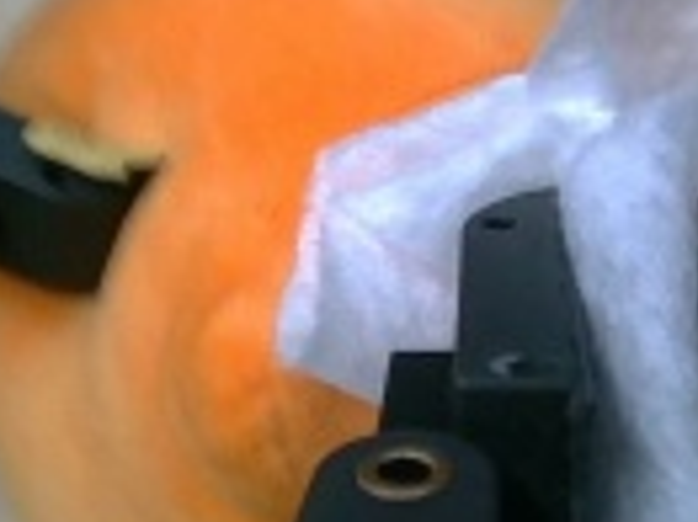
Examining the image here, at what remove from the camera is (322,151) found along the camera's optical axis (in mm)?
121

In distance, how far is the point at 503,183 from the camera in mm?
112

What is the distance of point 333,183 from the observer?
115 millimetres

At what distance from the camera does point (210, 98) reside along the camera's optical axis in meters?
0.14

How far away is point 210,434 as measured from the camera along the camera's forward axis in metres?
0.12

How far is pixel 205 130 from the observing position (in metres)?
0.13

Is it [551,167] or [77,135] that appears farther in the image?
[77,135]

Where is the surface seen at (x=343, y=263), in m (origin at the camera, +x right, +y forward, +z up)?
(0.000, 0.110, 0.000)

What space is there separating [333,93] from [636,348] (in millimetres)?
55

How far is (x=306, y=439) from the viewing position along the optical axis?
4.45 inches

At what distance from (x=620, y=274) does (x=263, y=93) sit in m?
0.06

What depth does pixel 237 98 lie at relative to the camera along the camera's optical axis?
0.435 feet

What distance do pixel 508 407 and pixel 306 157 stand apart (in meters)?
0.06

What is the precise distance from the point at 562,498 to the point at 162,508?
63 mm

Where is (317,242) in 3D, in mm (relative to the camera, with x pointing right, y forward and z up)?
(-3, 112, 2)

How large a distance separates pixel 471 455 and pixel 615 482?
16 mm

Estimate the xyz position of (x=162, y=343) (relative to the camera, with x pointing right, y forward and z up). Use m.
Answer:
(-0.018, 0.120, -0.008)

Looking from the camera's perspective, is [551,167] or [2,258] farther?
[2,258]

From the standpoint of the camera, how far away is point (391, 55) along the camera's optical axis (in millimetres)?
128

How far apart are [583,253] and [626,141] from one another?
0.01 m
